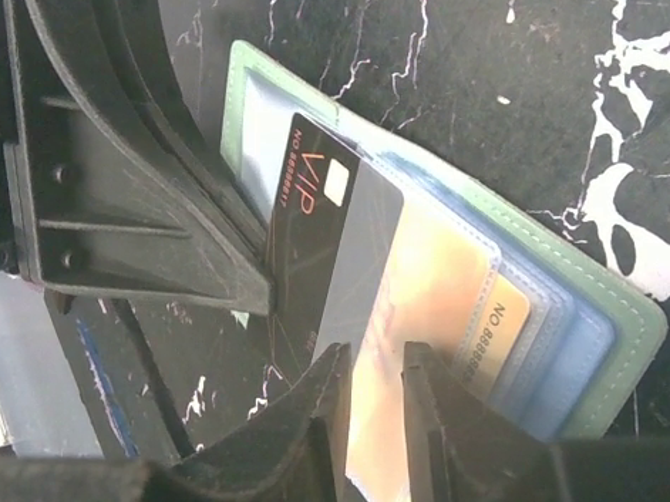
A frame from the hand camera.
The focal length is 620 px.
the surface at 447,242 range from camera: 14.4 cm
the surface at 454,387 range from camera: 10.6 cm
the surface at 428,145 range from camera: 15.8 cm
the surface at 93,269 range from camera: 22.0 cm
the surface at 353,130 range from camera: 16.9 cm
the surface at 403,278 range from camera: 15.7 cm
